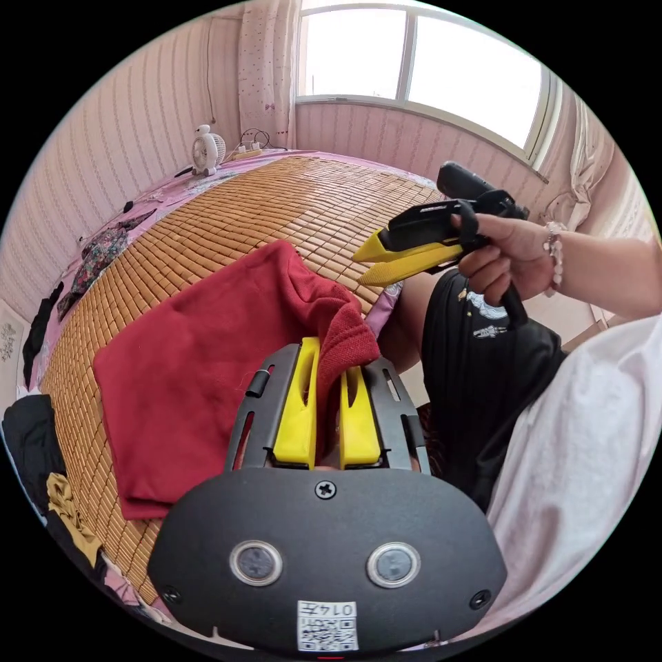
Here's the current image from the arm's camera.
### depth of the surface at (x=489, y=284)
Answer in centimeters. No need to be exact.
14 cm

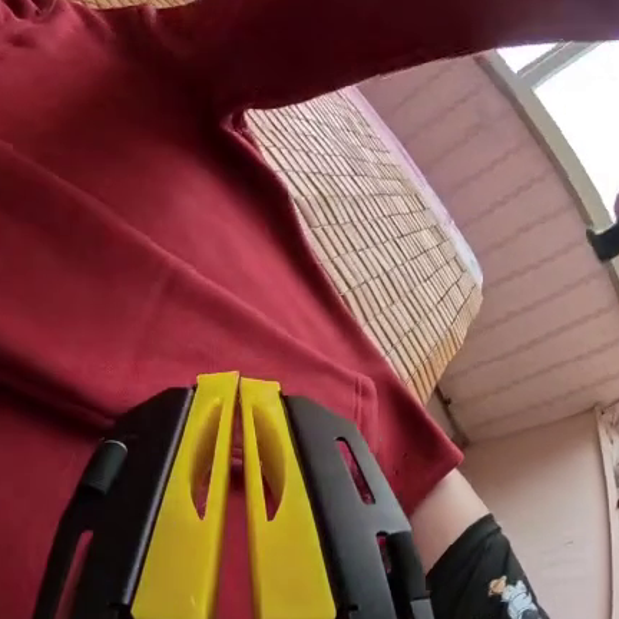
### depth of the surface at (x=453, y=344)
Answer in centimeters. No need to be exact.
65 cm

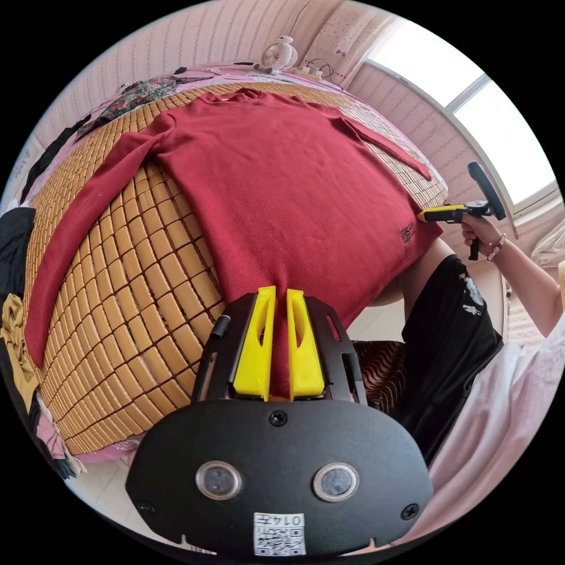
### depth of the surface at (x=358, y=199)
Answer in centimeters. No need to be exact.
25 cm

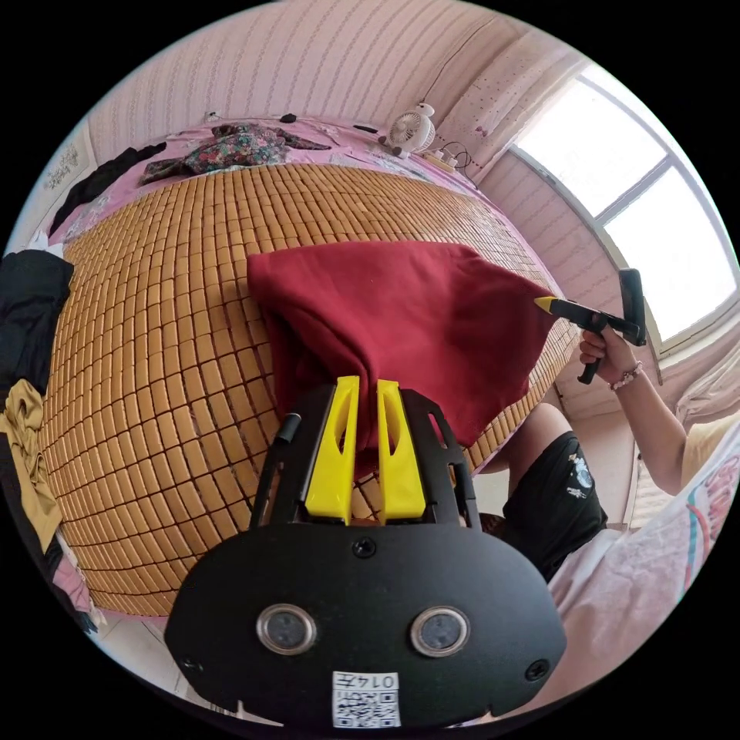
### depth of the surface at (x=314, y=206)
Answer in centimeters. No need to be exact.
38 cm

